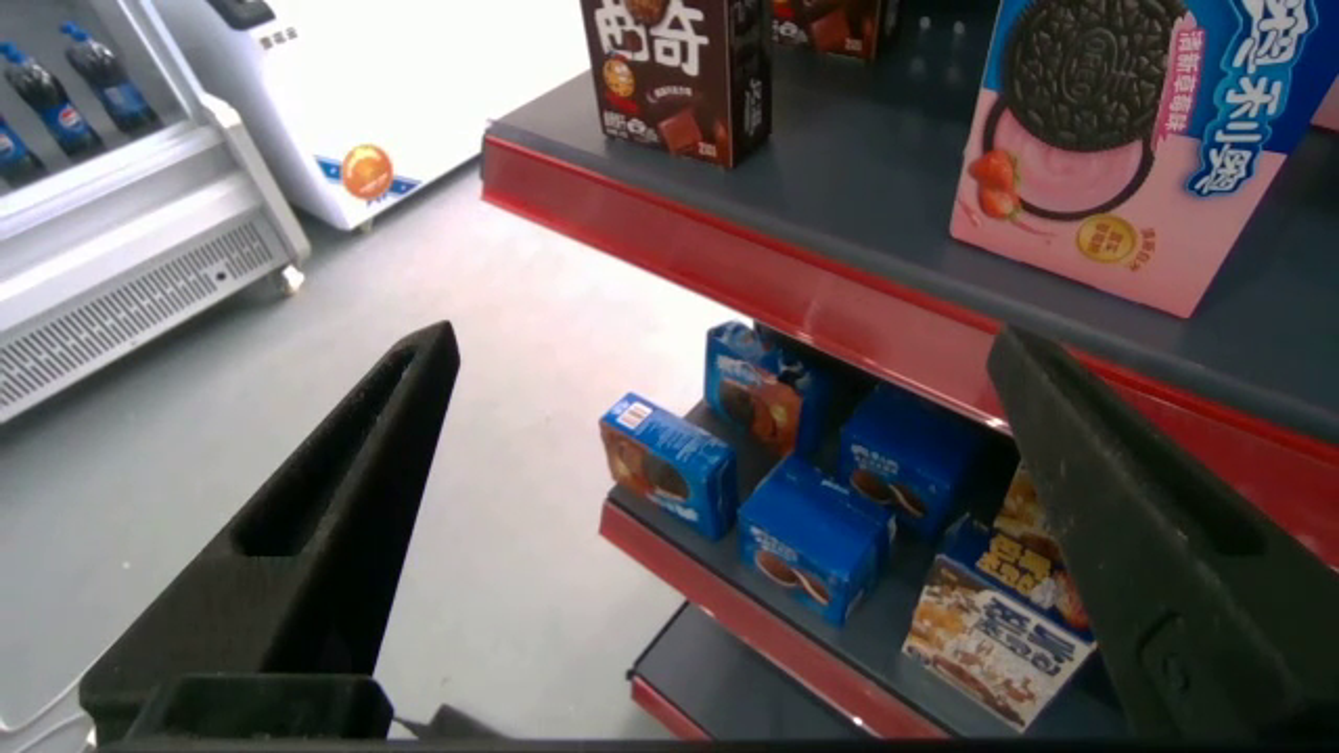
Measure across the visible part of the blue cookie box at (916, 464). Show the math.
Actual span ≈ 11.3 cm
Endpoints: (843, 428), (961, 487)
Span in the image = √((961 - 843)² + (487 - 428)²) = 132 px
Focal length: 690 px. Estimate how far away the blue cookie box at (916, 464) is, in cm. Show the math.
Distance = focal length × actual span / span in the image = 690 × 11.3 / 132 = 59.1 cm
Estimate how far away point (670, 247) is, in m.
0.367
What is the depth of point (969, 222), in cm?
29.5
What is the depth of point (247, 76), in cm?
165.7
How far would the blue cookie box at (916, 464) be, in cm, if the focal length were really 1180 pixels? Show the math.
Distance = focal length × actual span / span in the image = 1180 × 11.3 / 132 = 101.0 cm
